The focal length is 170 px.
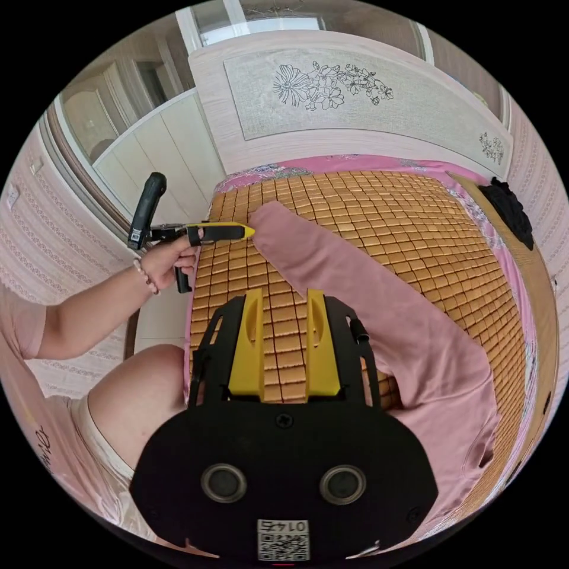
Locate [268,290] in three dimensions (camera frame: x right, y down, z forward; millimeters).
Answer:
(-29, 0, 274)

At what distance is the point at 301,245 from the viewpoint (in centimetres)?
28.7

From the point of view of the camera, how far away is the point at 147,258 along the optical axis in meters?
0.194

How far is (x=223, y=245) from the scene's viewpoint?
330 millimetres

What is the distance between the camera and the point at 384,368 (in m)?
0.186

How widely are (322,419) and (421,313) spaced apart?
0.262 m

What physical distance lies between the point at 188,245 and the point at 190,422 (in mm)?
230

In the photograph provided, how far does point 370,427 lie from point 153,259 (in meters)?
0.287

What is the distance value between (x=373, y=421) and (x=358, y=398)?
0.51 inches

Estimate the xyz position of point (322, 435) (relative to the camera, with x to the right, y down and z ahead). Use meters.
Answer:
(0.011, 0.045, 0.039)

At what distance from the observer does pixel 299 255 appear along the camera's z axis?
278mm

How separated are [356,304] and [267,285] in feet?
0.478

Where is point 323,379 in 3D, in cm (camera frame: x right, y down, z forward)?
(1.5, 3.6, 6.2)

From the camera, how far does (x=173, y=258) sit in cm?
21.2

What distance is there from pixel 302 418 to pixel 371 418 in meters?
0.024

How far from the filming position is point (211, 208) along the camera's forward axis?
374 mm

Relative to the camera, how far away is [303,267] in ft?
0.875

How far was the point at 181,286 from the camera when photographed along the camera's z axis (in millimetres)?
252
